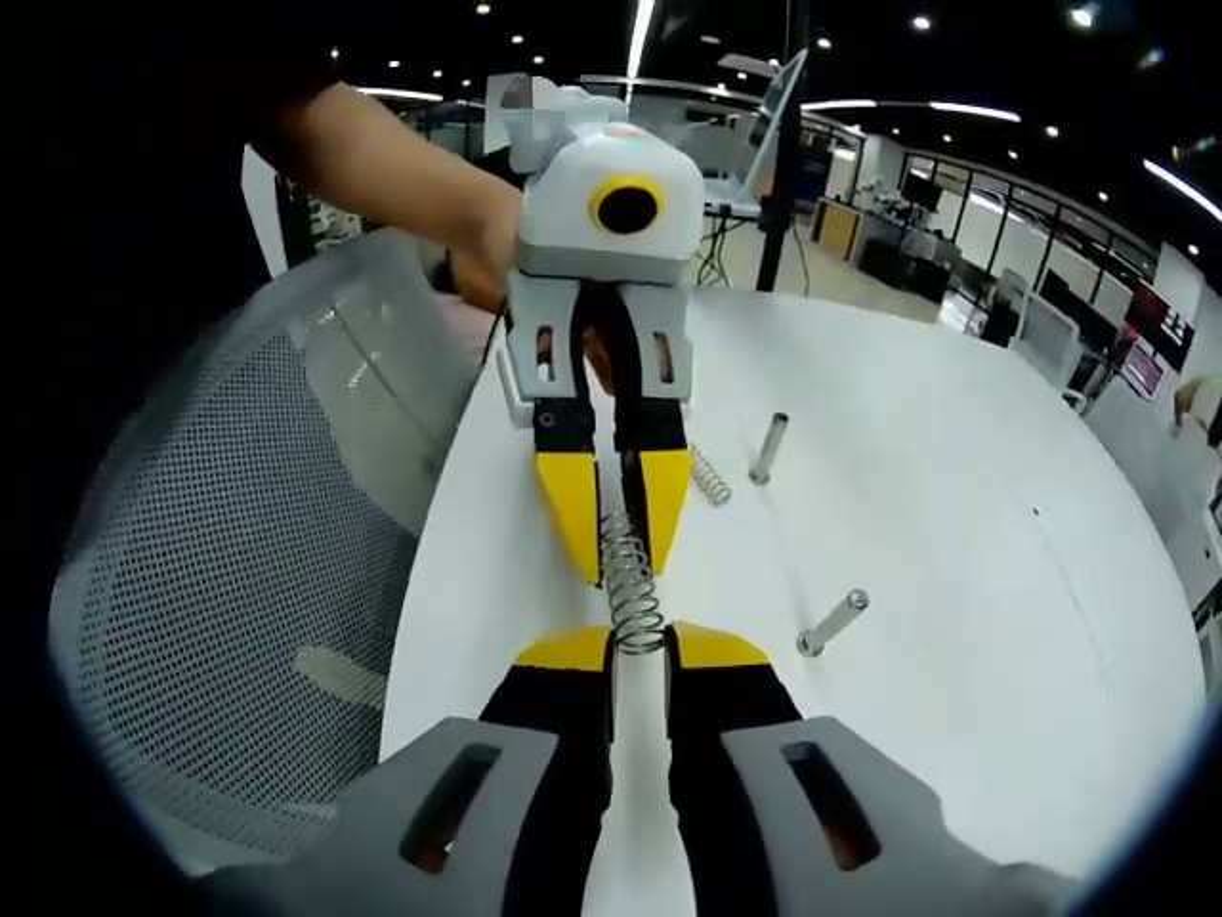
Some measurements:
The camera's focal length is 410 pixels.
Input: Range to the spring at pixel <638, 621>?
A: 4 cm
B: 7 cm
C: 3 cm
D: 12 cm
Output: D
